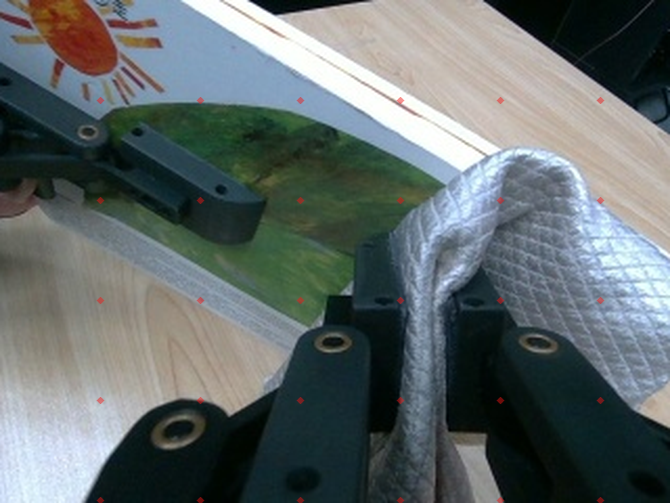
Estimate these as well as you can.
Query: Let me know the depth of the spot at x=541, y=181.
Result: about 0.086 metres
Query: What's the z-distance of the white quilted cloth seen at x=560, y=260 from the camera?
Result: about 0.088 metres
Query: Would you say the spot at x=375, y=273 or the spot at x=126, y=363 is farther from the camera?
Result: the spot at x=126, y=363
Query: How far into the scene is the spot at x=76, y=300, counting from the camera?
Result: about 0.267 metres
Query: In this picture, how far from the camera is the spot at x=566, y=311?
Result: about 0.089 metres
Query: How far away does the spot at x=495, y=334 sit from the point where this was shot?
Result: about 0.077 metres
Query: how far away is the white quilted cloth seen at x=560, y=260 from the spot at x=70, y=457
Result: about 0.231 metres
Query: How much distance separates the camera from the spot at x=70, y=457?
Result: about 0.218 metres
